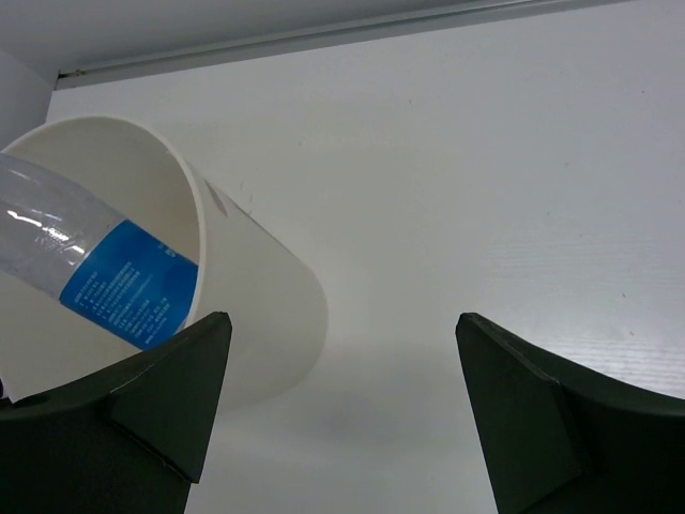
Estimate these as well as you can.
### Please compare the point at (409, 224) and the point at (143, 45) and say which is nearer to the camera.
The point at (409, 224) is nearer the lens.

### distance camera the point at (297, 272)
About 360 mm.

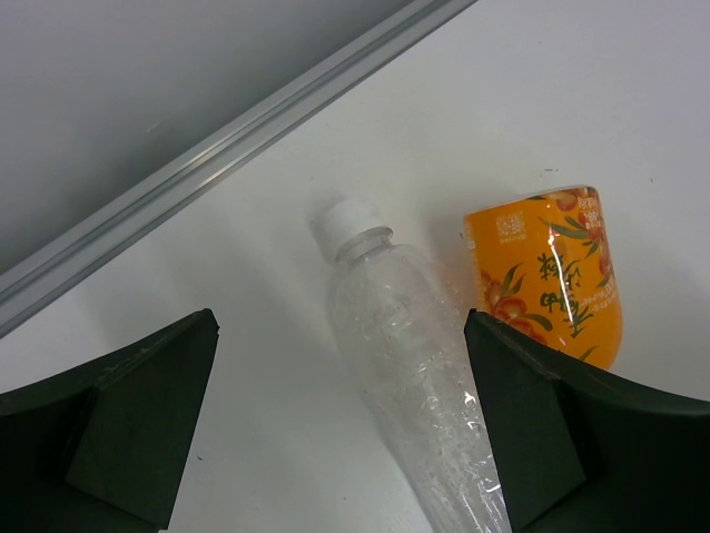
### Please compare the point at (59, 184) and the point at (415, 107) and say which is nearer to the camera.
The point at (415, 107) is nearer the lens.

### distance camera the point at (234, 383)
About 236 mm.

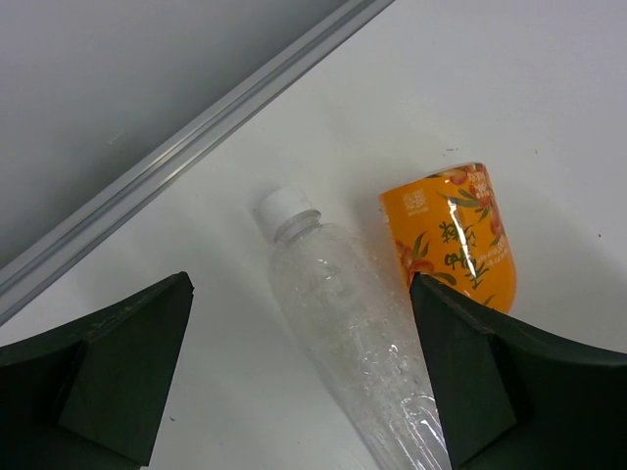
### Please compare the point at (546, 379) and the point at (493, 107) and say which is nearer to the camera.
The point at (546, 379) is nearer the lens.

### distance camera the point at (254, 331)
About 248 mm.

